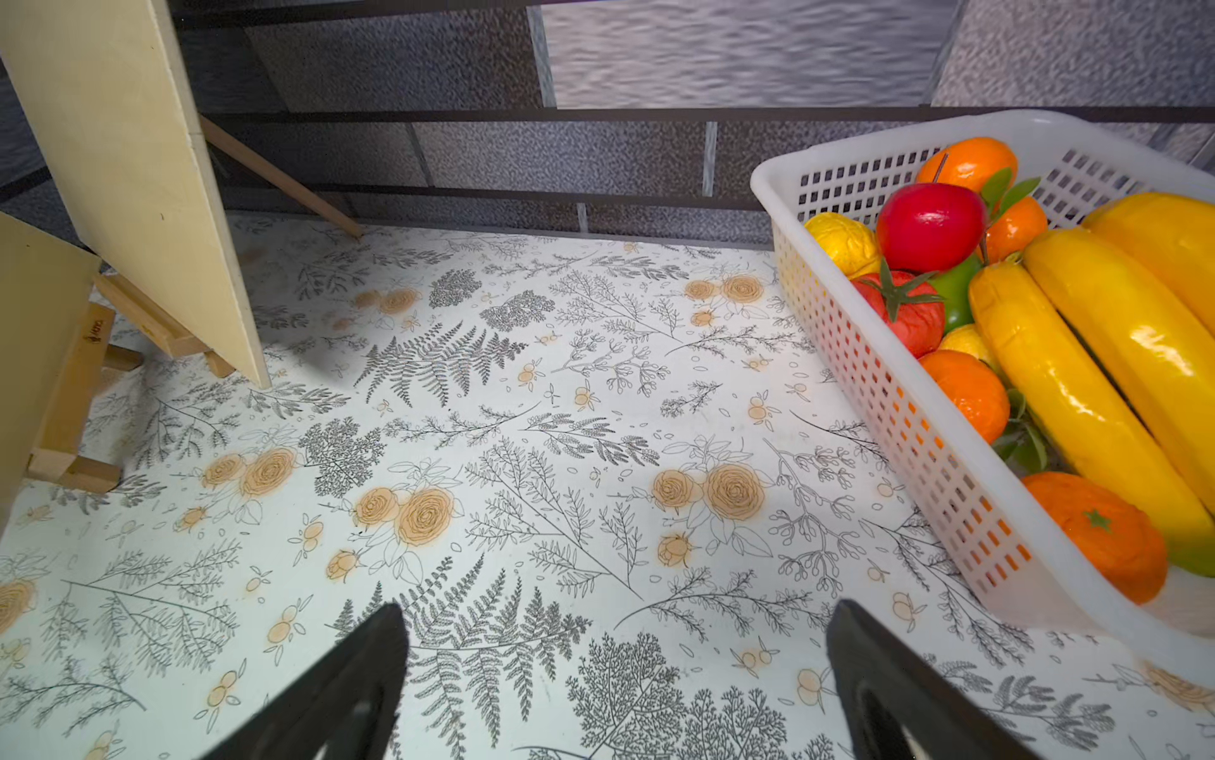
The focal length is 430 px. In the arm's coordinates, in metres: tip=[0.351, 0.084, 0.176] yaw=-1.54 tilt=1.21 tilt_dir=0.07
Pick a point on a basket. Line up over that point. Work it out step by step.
Basket: pixel (1027, 571)
Going straight down, the gripper lands at: (647, 725)
Error right in the image ~ 0.167 m
Error up in the image ~ 0.043 m
Image right, in the arm's axes = (cos(yaw), sin(yaw)) = (cos(-1.54), sin(-1.54)) = (0.031, -1.000)
Image up, in the arm's axes = (-sin(yaw), cos(yaw)) = (1.000, 0.031)
Move = error right * image right + error up * image up = 0.167 * (0.031, -1.000) + 0.043 * (1.000, 0.031) = (0.048, -0.166) m
Target = tip + move = (0.351, 0.084) + (0.048, -0.166) = (0.399, -0.082) m
Length of the move = sqrt(0.048**2 + (-0.166)**2) = 0.173 m
Lined up already (within 0.02 m)? 0.173 >= 0.02, so no
